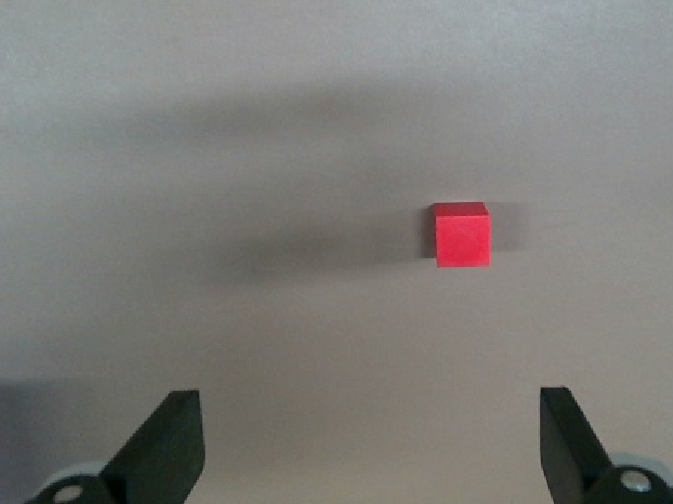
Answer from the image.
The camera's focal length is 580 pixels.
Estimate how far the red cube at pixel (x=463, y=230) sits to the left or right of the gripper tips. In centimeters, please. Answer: 4.8 centimeters to the right, approximately.
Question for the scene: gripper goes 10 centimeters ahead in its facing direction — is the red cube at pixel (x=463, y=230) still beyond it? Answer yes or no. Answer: yes
